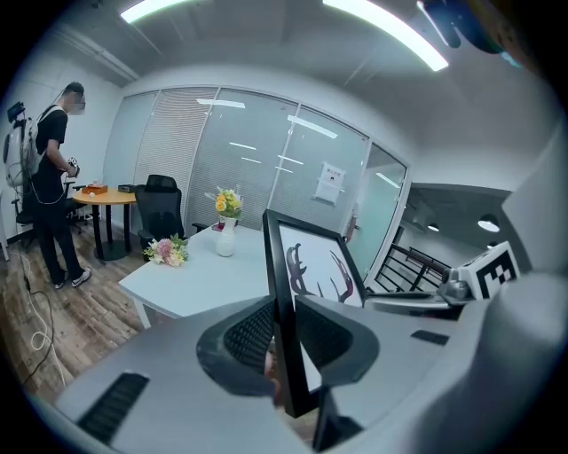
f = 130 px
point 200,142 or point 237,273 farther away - point 200,142
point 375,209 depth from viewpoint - 6.1 ft
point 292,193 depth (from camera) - 5.2 ft
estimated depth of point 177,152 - 4.4 ft
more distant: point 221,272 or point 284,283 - point 221,272
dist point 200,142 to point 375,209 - 8.8 ft
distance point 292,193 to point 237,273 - 4.1 ft
